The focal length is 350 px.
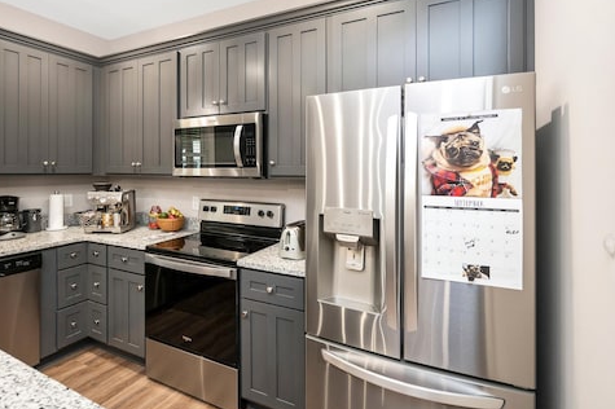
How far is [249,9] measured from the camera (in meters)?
2.78

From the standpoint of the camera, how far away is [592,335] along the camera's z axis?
1177 mm

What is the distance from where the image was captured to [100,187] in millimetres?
2948

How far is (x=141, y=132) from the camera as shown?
2852 millimetres

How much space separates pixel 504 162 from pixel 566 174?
0.26 m

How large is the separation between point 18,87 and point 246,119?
1.85m

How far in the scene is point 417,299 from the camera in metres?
1.45

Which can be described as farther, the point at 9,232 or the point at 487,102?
the point at 9,232

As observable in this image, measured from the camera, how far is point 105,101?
301cm

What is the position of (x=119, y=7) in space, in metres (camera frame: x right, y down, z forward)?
(-1.57, -1.64, 2.68)

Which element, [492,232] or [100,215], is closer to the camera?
[492,232]

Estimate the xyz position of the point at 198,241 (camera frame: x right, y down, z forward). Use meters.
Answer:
(-0.86, 0.28, 2.63)

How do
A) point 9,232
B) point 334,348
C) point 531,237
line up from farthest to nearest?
point 9,232, point 334,348, point 531,237

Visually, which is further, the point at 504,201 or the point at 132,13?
the point at 132,13

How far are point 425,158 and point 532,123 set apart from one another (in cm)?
36

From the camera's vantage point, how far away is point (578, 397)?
127 cm

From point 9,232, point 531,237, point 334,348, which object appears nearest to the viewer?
point 531,237

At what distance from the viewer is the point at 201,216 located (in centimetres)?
291

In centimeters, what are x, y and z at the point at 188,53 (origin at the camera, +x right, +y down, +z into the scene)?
(-95, -119, 261)

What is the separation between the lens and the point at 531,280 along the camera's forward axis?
1.33m

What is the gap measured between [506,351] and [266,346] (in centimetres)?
117

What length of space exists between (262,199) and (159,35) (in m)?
1.91

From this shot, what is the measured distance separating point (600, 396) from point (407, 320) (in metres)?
0.56
